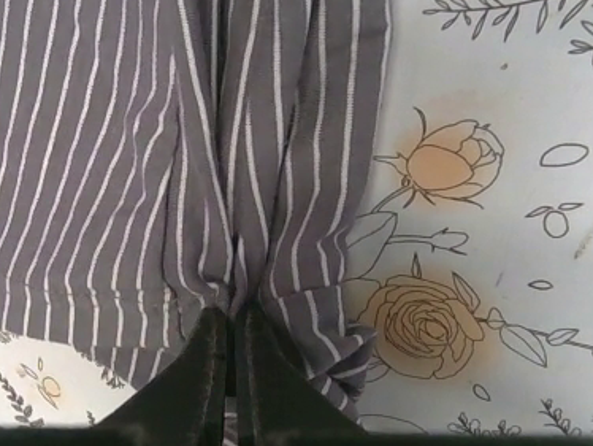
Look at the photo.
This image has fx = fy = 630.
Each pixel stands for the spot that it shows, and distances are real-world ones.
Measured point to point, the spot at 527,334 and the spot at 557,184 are 1.3 in apart.
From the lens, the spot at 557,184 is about 5.0 in away.
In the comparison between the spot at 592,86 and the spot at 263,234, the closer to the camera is the spot at 592,86.
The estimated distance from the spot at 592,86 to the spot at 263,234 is 2.9 in.
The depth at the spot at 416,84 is 5.1 in.
